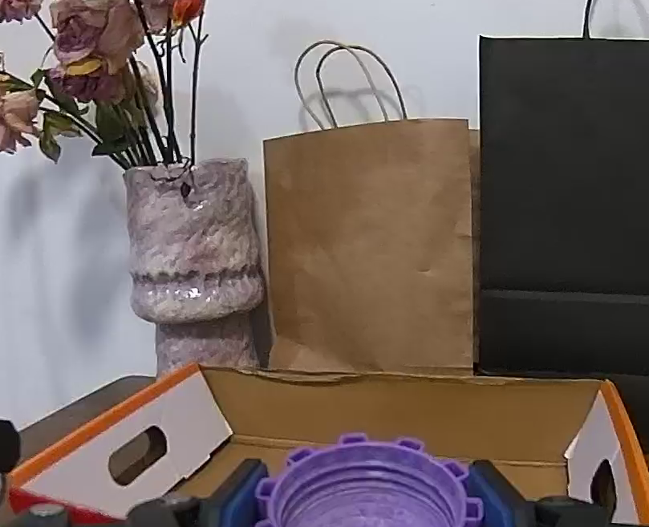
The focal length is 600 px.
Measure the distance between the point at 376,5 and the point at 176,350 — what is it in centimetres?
39.4

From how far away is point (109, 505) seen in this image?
13.35 inches

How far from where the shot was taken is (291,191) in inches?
22.60

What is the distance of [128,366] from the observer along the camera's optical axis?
74.1cm

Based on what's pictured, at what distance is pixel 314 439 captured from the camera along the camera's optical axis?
467 millimetres

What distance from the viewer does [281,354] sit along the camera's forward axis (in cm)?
58.7

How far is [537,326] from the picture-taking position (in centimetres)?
43.7

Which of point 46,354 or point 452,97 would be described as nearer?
point 452,97

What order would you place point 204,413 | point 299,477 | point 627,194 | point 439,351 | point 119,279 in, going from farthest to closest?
point 119,279 > point 439,351 > point 204,413 > point 627,194 > point 299,477

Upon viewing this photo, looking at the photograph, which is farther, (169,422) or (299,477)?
(169,422)

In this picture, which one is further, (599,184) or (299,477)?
(599,184)

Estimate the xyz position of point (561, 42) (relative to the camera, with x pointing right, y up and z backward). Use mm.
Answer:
(178, 175, -414)

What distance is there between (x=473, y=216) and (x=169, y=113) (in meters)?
0.283

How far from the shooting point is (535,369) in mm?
439

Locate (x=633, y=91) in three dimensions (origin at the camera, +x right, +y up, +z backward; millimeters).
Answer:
(228, 136, -394)

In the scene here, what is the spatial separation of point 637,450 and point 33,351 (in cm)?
80.6

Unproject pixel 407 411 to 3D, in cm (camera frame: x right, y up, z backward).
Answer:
(6.2, -11.1, -43.7)

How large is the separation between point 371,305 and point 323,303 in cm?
5.0

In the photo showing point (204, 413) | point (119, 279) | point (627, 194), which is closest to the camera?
point (627, 194)

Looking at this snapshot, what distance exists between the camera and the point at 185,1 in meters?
0.382

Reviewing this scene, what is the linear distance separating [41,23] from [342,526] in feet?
2.702

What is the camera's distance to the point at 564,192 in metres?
0.422

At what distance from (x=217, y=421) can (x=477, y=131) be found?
0.338 metres
